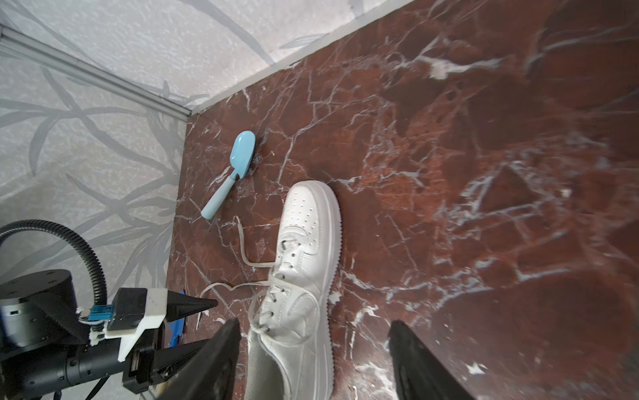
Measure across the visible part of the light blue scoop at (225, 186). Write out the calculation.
Real span ≈ 20.2 cm
Endpoints: (210, 220), (252, 132)
Span in pixels = √((252 − 210)² + (220 − 132)²) = 98 px
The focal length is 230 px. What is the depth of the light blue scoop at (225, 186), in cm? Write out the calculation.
Distance from the camera = focal length × real span / span in pixels = 230 × 20.2 / 98 = 47.4 cm
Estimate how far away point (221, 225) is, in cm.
49.7
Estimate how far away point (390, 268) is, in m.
0.268
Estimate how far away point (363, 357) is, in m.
0.274
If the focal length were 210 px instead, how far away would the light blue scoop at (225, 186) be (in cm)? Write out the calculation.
Distance from the camera = focal length × real span / span in pixels = 210 × 20.2 / 98 = 43.3 cm
